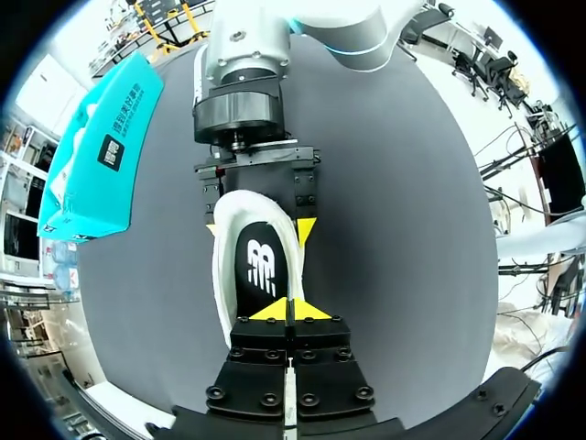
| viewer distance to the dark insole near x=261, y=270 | 7.8 inches |
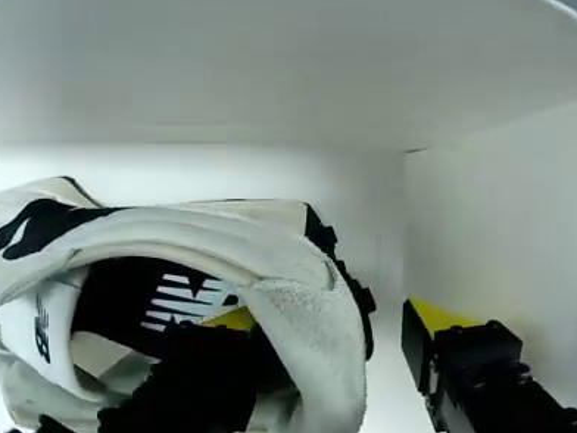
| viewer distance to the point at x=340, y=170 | 6.5 inches |
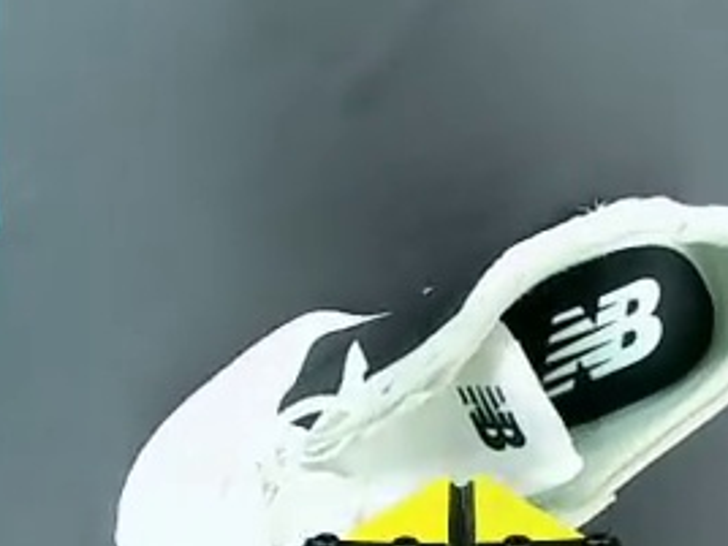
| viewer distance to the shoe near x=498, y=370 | 5.9 inches |
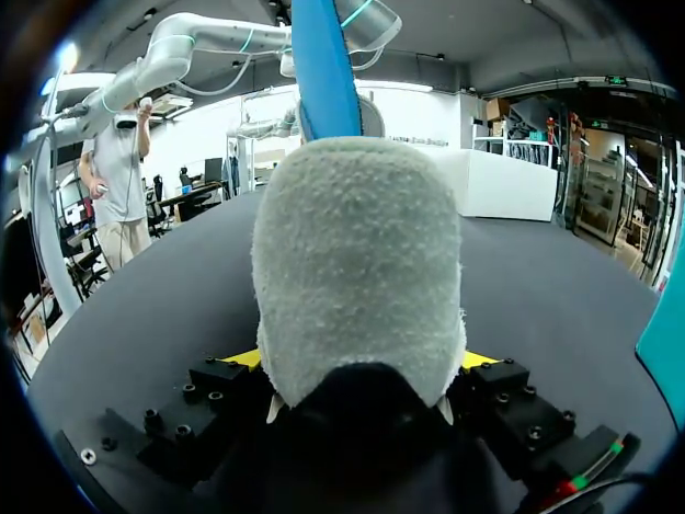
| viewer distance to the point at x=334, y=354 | 2.4 inches |
